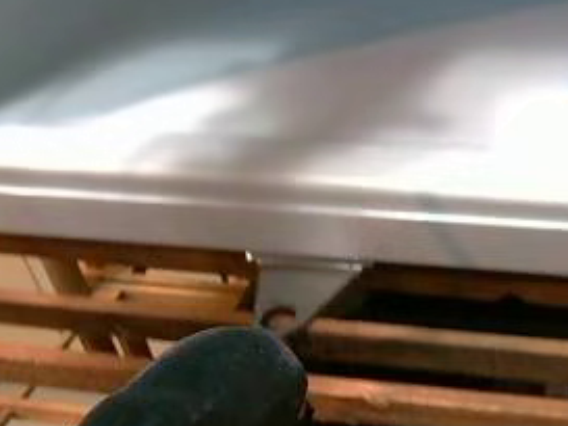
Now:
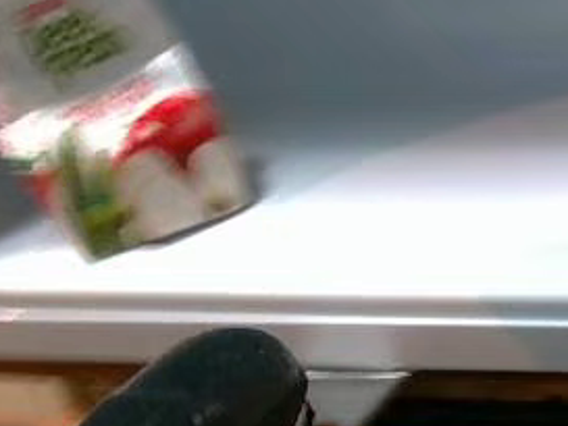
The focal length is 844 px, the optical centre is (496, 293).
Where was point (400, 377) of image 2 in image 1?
[360, 267]
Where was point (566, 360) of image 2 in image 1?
[521, 260]
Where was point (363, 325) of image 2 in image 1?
[327, 214]
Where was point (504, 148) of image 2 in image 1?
[483, 56]
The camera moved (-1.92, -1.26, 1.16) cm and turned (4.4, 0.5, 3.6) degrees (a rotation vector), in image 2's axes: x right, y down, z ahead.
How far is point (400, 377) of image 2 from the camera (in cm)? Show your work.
Same point in image 1: (360, 267)
Lens distortion: small
Corrected for the turn = (360, 267) rotated by (-4.4, -0.5, -3.6) degrees = (353, 341)
Parallax in x = 353 - 400 = -47 px
Pixels from centre = 353 - 496 = -143 px
Depth = (focal length · move right - pixels from centre · move ahead) / parallax = (844 · (-1.92) - (-143) · 1.16) / (-47) = (-1620.48 - (-165.88)) / (-47) = -1454.6 / (-47) = 30.9 cm
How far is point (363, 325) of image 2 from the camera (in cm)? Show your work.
Same point in image 1: (327, 214)
Lens distortion: small
Corrected for the turn = (327, 214) rotated by (-4.4, -0.5, -3.6) degrees = (317, 290)
Parallax in x = 317 - 363 = -46 px
Pixels from centre = 317 - 496 = -179 px
Depth = (focal length · move right - pixels from centre · move ahead) / parallax = (844 · (-1.92) - (-179) · 1.16) / (-46) = (-1620.48 - (-207.64)) / (-46) = -1412.84 / (-46) = 30.7 cm
